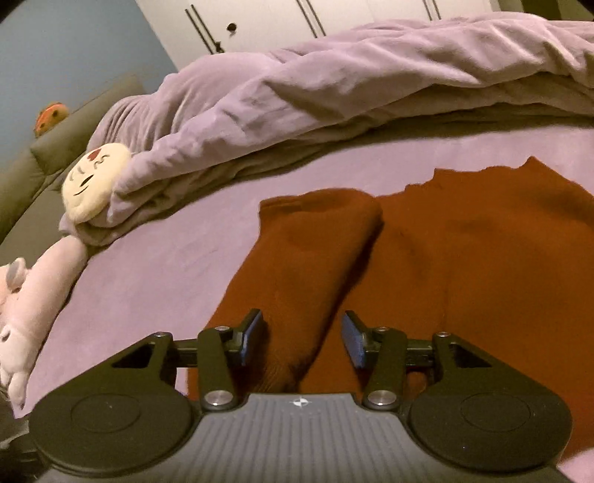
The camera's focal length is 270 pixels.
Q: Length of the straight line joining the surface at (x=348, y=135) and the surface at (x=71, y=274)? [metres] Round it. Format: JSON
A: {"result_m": 0.77}
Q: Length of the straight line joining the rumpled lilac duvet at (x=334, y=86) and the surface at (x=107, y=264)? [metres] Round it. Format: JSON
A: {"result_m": 0.61}
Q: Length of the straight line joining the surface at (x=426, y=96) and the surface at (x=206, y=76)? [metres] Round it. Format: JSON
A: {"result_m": 0.57}
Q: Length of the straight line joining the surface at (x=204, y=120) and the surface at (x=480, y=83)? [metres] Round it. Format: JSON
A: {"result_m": 0.46}
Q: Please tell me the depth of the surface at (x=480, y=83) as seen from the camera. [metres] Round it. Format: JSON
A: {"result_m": 0.25}
